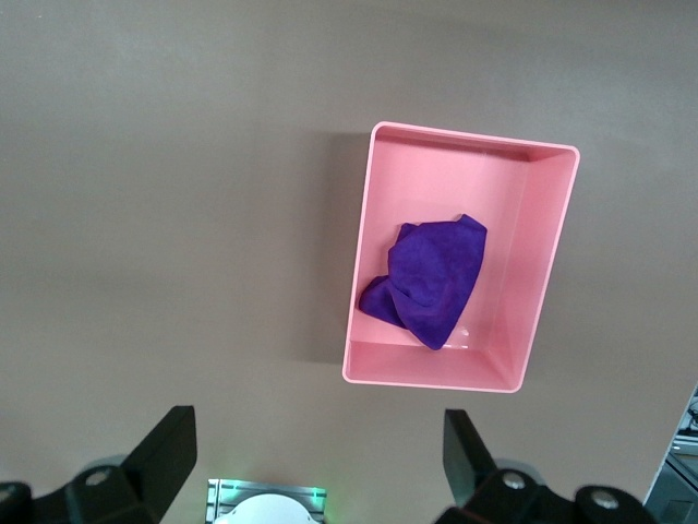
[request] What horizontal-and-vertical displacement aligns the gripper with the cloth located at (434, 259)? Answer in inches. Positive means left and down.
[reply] (-4.9, -0.8)
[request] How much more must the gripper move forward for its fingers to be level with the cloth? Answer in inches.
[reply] 15.8
